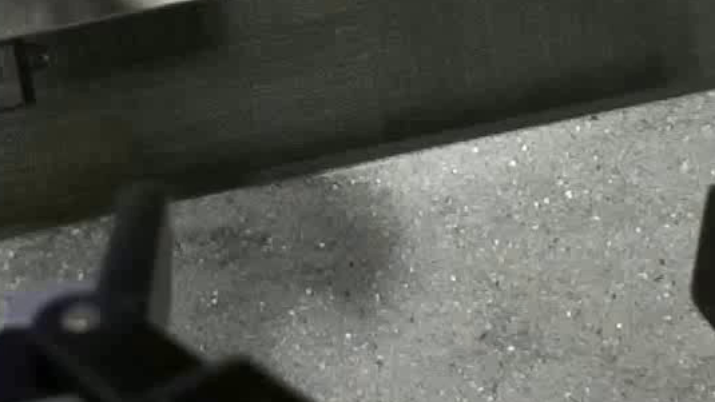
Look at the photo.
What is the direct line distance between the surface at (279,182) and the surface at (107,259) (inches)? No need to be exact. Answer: approx. 13in
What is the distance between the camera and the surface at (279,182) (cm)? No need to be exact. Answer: approx. 45cm
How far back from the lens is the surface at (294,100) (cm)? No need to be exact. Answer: approx. 126cm
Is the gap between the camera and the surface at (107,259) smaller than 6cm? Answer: no
